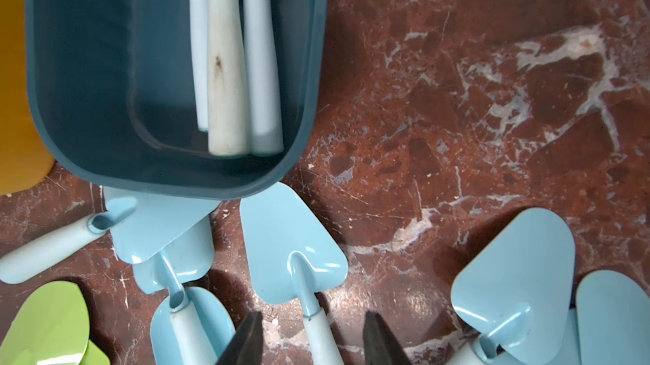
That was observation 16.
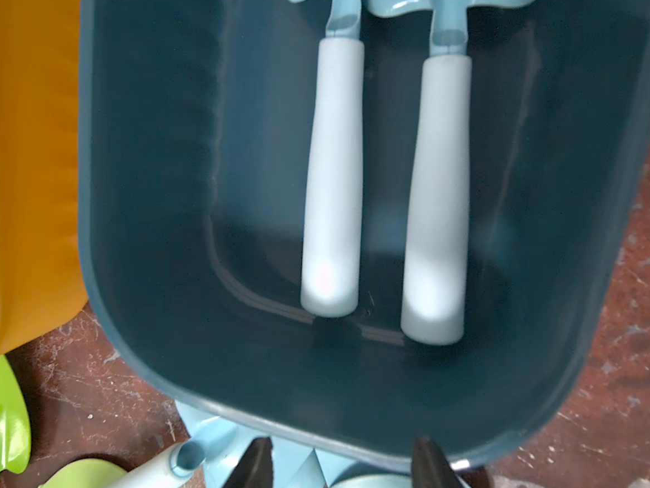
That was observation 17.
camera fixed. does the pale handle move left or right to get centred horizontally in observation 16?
Right.
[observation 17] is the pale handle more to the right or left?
Right.
